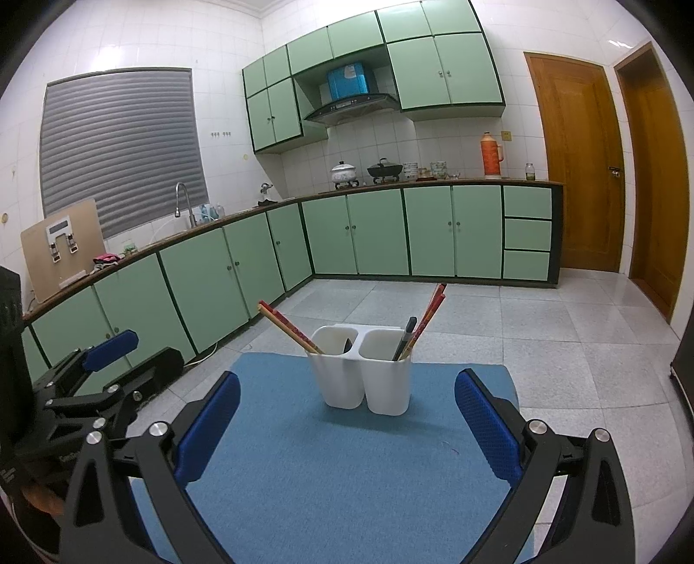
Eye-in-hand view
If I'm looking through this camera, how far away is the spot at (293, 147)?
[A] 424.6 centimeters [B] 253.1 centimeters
B

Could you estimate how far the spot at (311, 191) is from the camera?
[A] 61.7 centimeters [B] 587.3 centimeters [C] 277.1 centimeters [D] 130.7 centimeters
C

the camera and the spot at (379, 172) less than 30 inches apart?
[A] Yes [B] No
B

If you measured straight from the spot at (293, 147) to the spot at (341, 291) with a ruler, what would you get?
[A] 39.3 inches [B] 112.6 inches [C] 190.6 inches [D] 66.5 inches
D

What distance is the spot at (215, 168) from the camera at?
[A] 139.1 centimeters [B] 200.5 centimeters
B

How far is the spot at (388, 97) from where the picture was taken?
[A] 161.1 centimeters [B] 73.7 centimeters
A

